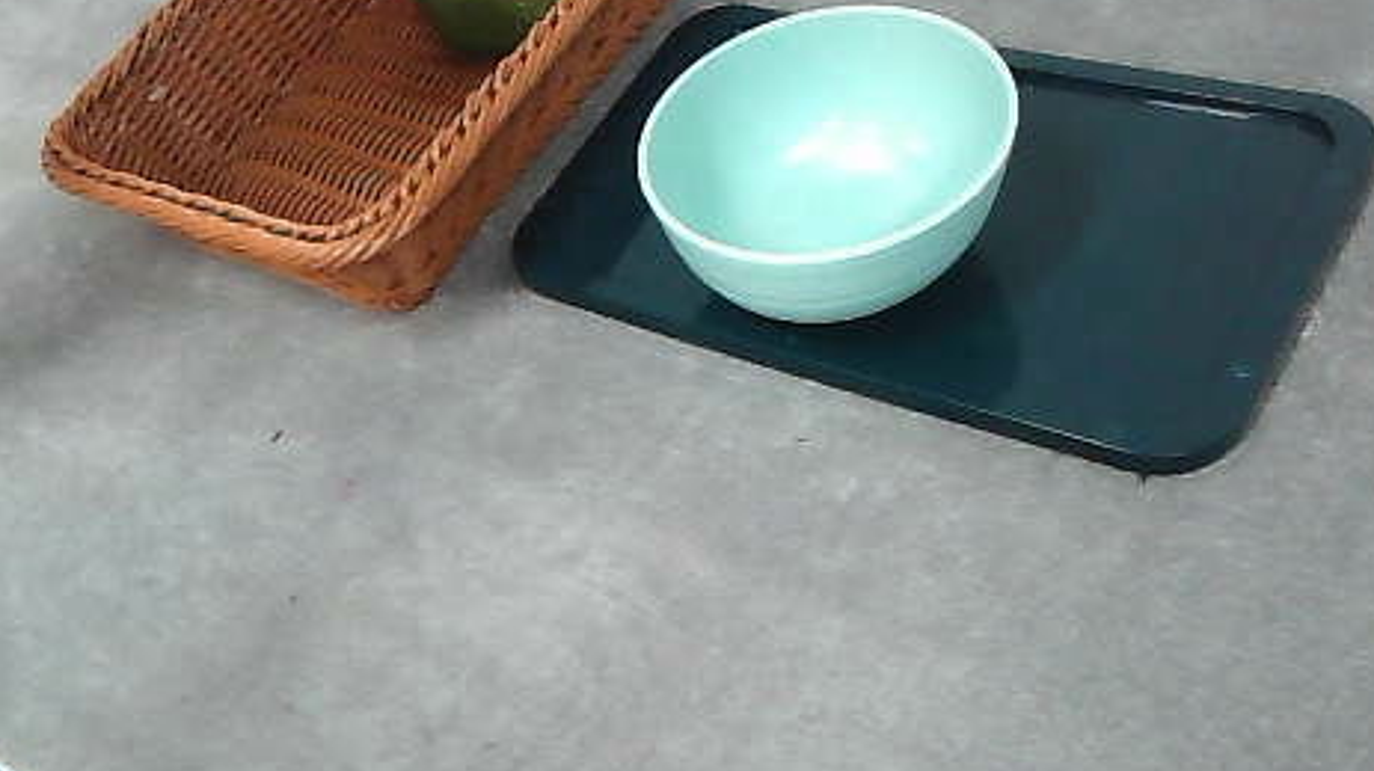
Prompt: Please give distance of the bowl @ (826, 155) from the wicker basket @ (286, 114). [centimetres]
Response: about 25.6 centimetres

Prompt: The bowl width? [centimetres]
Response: about 11.7 centimetres

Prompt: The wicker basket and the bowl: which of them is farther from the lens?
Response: the wicker basket

